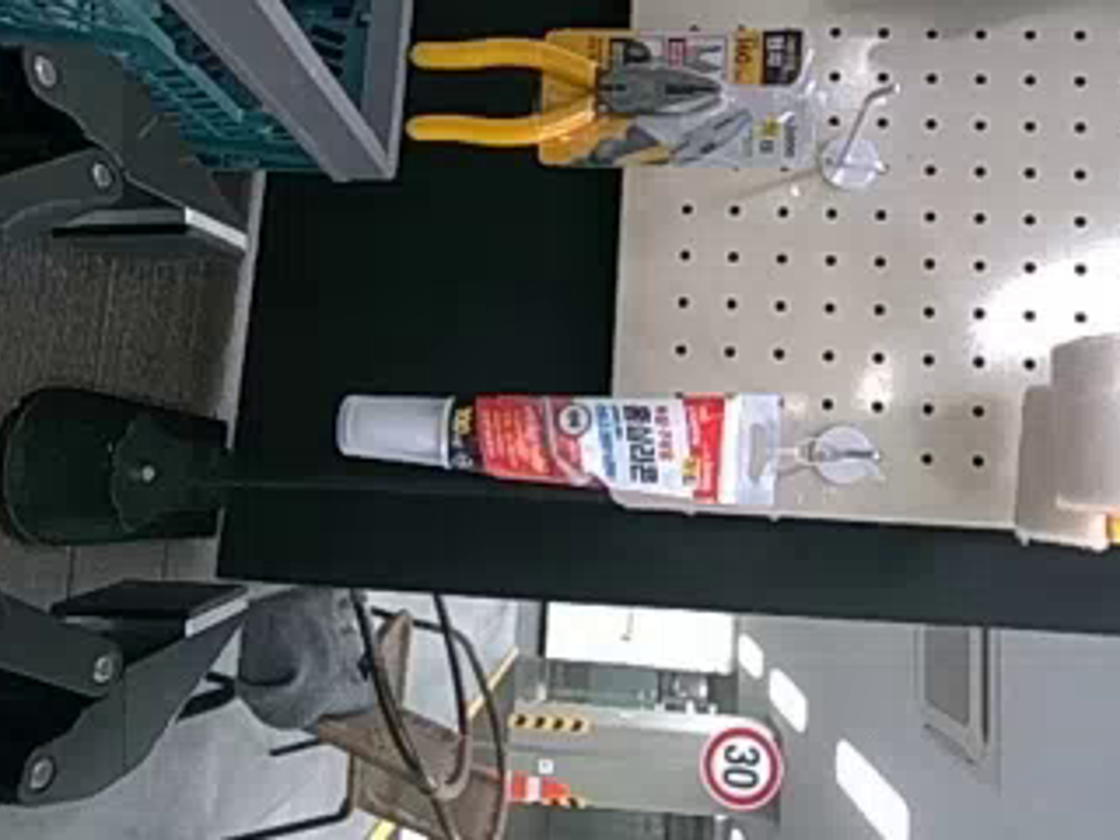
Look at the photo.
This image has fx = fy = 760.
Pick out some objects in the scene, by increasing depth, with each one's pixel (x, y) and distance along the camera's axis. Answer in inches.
1. silicone sealant tube: [698, 449], 14.2 in
2. yellow handled pliers: [645, 89], 15.1 in
3. brown chair: [365, 803], 77.8 in
4. round speed limit sign: [740, 768], 178.8 in

